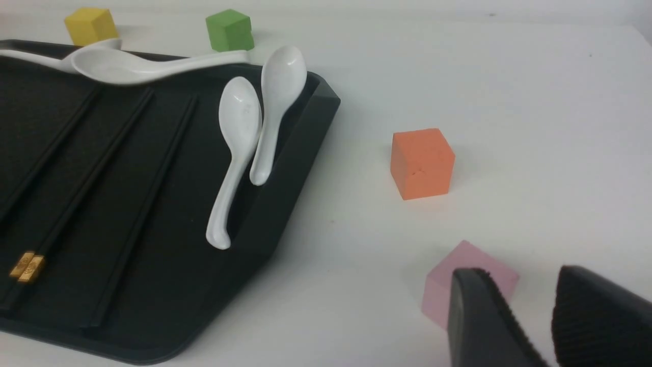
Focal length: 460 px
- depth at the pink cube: 26.3 cm
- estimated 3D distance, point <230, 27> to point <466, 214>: 34.0 cm
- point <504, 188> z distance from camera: 34.4 cm
